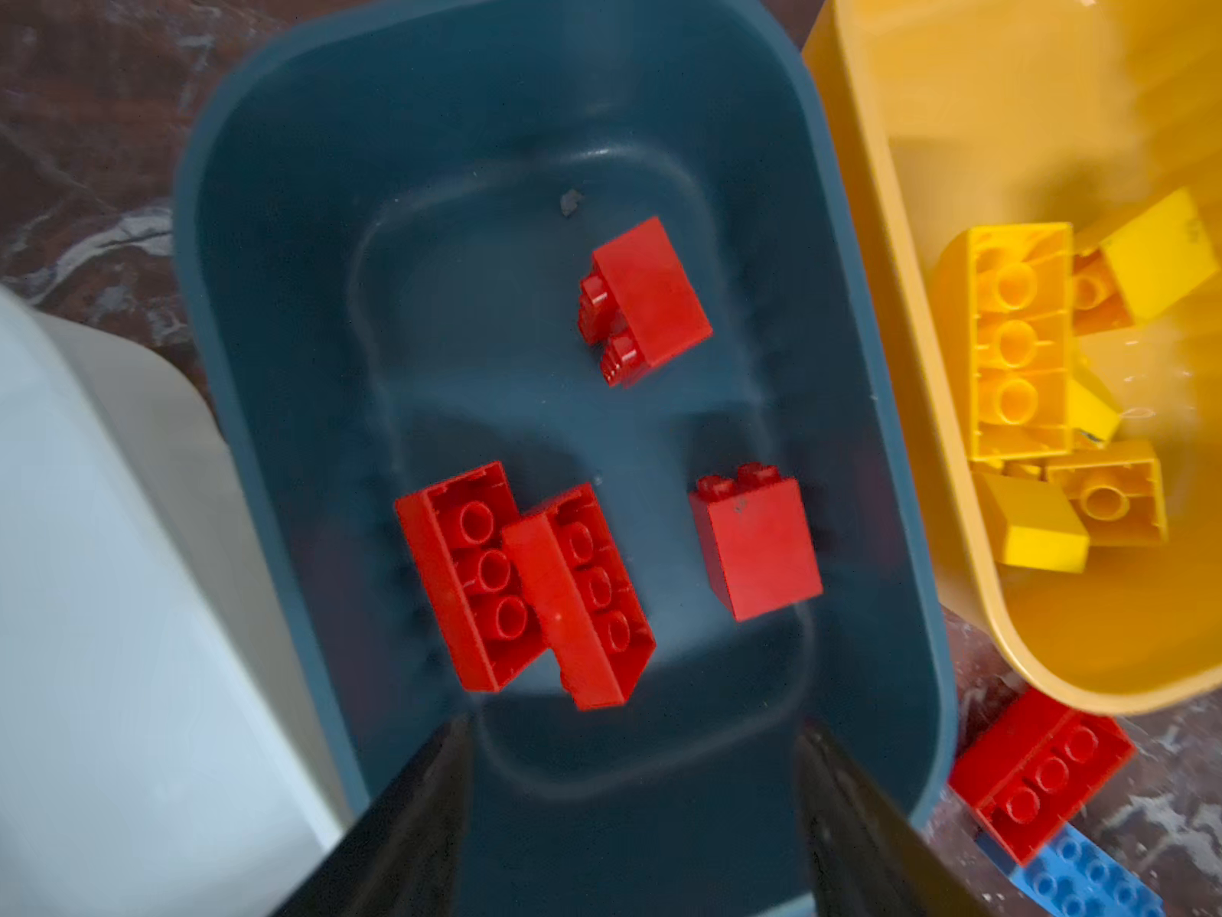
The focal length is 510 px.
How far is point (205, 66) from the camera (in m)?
0.178
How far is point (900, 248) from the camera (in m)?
0.137
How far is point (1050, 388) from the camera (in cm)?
15.7
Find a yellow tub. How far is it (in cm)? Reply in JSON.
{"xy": [1008, 109], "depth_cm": 20.4}
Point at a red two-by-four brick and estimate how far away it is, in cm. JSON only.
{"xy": [457, 514], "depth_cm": 16.8}
